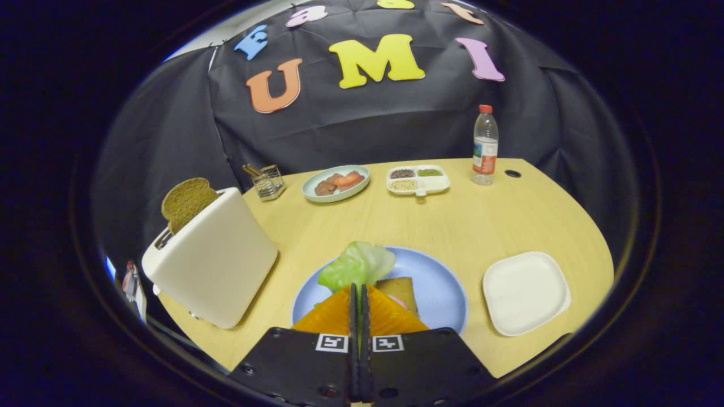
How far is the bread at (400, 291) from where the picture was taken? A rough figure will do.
about 19 cm

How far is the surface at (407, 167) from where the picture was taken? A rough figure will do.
about 54 cm

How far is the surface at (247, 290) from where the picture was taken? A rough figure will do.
about 20 cm

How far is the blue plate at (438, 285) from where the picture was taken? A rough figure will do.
about 20 cm

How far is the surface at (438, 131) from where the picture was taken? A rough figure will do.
about 65 cm

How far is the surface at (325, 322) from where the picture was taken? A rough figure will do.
about 8 cm

